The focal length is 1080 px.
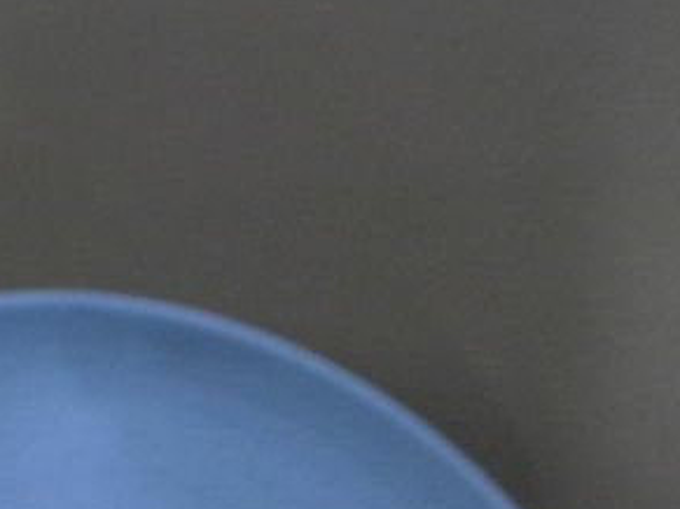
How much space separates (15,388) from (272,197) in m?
0.066

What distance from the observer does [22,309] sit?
8.18 inches

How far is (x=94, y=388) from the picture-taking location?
0.217 metres

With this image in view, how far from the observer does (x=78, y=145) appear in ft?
0.696

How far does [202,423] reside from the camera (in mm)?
216

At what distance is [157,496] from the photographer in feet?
0.724

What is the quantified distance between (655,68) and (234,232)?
0.273ft

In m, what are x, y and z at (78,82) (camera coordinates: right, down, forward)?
(-0.052, -0.034, 0.210)

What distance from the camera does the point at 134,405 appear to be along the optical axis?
0.217m

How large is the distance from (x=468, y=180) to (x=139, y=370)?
0.244ft

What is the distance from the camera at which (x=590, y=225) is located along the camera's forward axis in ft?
0.674

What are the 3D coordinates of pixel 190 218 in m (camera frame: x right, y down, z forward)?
(-0.030, -0.007, 0.212)

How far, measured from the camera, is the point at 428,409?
21.4 centimetres

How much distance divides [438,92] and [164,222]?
2.32 inches

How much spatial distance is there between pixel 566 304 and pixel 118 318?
3.32 inches

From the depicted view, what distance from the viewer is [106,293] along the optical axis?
8.52 inches

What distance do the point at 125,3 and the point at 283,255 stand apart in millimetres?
59

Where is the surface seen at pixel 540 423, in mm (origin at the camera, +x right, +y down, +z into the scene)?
(37, 31, 212)
